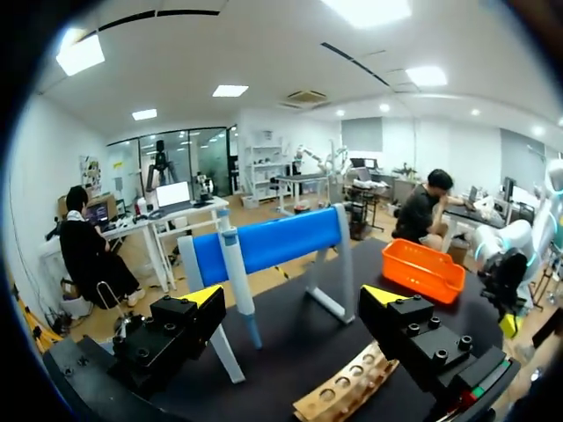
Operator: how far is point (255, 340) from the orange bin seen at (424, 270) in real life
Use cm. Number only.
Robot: 45.9
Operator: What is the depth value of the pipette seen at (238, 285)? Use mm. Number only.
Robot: 228
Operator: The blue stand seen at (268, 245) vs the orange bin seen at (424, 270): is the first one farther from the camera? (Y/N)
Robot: N
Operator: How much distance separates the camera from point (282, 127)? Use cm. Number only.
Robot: 476.2
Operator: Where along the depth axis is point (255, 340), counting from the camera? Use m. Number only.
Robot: 0.248
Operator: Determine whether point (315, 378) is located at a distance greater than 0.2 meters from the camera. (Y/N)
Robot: Y
